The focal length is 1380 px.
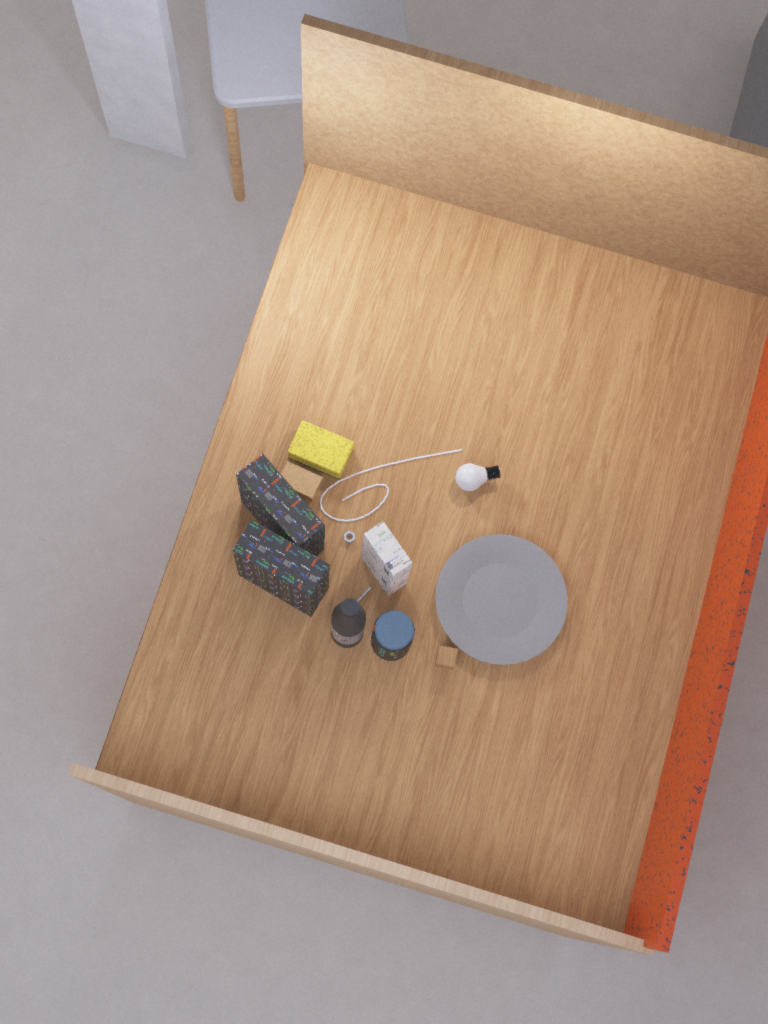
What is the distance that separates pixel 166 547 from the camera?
3184mm

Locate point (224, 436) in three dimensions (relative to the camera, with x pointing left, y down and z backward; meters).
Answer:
(0.299, -0.142, -2.583)

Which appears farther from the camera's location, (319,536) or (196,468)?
(196,468)

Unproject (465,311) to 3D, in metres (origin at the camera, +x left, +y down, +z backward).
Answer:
(-0.158, -0.389, -2.672)

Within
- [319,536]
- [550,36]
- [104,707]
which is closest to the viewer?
[319,536]

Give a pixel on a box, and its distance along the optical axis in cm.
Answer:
(302, 480), 254.3 cm

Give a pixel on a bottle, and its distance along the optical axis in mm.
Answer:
[348, 623], 2325 mm

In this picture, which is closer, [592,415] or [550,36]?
[592,415]

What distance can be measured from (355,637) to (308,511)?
236 millimetres

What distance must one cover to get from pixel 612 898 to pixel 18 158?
2.274 meters

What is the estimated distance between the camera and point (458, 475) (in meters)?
2.544

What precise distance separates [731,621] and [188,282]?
5.511 ft

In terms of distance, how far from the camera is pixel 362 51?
232.7 centimetres

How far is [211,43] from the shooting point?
301.3 centimetres

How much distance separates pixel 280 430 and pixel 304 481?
11.9 centimetres

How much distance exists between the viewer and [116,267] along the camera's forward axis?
3360mm

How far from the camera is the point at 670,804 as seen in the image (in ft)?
7.611

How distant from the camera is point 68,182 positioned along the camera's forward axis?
341.4cm

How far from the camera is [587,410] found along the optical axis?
263.1 centimetres
